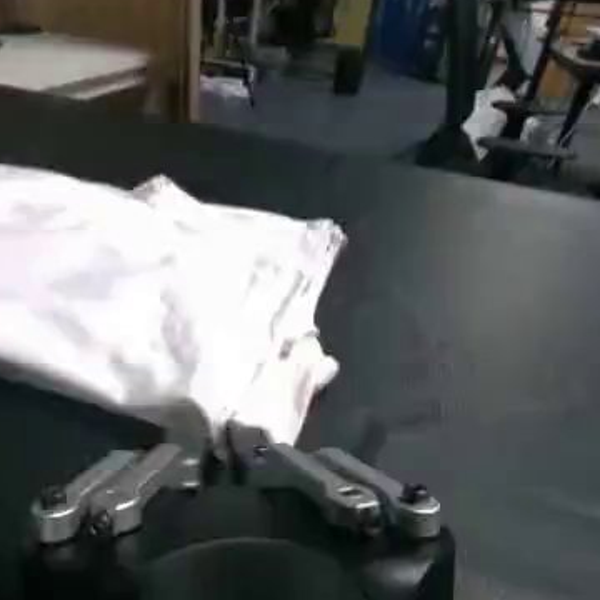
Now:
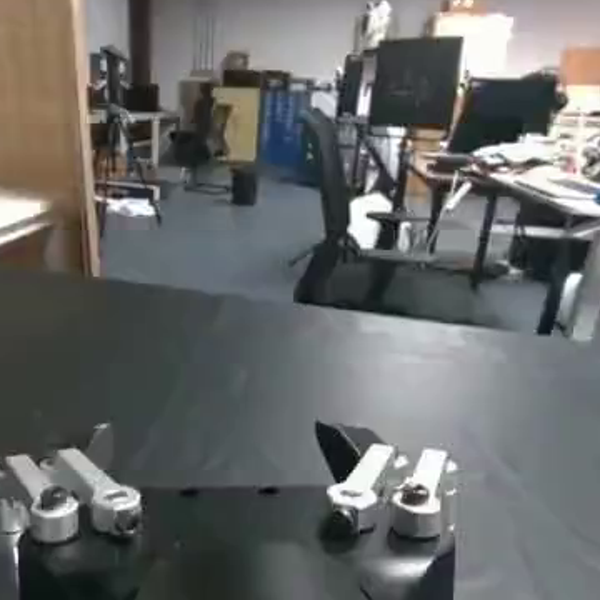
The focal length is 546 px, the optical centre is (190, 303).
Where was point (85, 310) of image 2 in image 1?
[192, 154]
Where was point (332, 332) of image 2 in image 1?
[463, 198]
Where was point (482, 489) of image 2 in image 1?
out of view
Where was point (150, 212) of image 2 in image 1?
[244, 94]
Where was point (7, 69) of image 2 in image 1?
out of view
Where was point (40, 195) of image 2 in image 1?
[141, 51]
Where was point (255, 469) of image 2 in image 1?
[379, 311]
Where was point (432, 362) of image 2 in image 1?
[582, 238]
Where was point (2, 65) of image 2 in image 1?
out of view
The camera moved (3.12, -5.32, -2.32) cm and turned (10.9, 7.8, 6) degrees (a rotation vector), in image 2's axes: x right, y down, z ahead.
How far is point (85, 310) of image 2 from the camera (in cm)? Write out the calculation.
Same point in image 1: (192, 154)
Lens distortion: small
Without the rotation = (192, 154) rotated by (-10.9, -7.8, -6) degrees = (108, 265)
Parallax in y = 265 - 310 = -45 px
Pixels from centre = 265 - 303 = -38 px
Depth = (focal length * move down - pixels from centre * move ahead) / parallax = (546 * (-5.32) - (-38) * (-2.32)) / (-45) = (-2904.72 - 88.16) / (-45) = -2992.88 / (-45) = 66.5 cm
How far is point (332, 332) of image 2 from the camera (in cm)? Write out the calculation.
Same point in image 1: (463, 198)
Lens distortion: small
Without the rotation = (463, 198) rotated by (-10.9, -7.8, -6) degrees = (365, 284)
Parallax in y = 284 - 332 = -48 px
Pixels from centre = 284 - 303 = -19 px
Depth = (focal length * move down - pixels from centre * move ahead) / parallax = (546 * (-5.32) - (-19) * (-2.32)) / (-48) = (-2904.72 - 44.08) / (-48) = -2948.8 / (-48) = 61.4 cm
